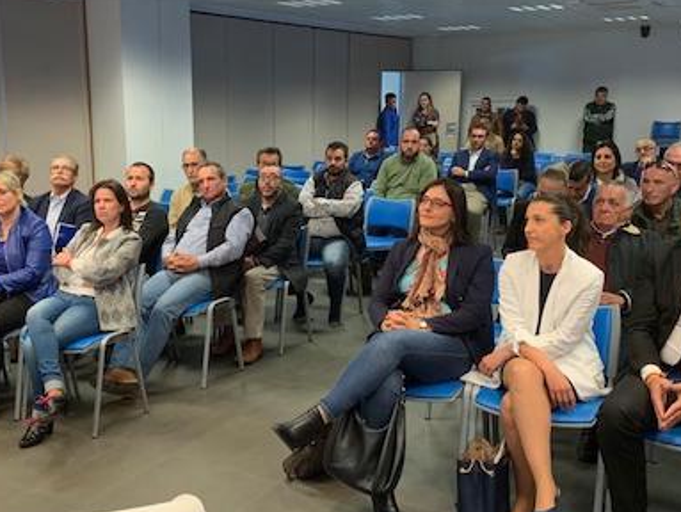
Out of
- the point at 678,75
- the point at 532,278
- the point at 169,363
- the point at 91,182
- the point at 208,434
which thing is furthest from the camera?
the point at 678,75

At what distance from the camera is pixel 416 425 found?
4.17 m

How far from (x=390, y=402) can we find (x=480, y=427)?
56 cm

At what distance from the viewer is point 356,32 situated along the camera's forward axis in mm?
13822

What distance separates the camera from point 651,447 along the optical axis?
3793 millimetres

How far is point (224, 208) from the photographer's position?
4809 mm

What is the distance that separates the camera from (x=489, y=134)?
8.02 meters

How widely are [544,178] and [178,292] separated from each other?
209 cm

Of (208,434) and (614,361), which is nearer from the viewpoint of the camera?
(614,361)

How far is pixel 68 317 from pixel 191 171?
6.25 feet

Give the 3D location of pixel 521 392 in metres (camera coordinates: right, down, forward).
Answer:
(0.64, 0.48, 2.96)

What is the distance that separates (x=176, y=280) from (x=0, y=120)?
3712 mm

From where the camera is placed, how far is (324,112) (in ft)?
42.9

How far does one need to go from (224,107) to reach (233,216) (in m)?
6.37

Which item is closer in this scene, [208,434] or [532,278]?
[532,278]

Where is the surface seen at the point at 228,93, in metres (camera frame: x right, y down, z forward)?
(-1.52, -2.20, 10.85)

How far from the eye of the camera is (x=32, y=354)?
3962mm

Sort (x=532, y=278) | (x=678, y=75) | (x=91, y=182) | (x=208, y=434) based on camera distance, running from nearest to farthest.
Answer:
(x=532, y=278), (x=208, y=434), (x=91, y=182), (x=678, y=75)

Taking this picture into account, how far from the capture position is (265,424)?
4.09m

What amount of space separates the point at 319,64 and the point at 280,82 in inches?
45.6

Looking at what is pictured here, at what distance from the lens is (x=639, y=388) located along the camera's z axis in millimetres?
2944

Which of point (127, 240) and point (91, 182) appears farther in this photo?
point (91, 182)

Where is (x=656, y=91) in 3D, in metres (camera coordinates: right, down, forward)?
(5.35, -2.80, 14.30)
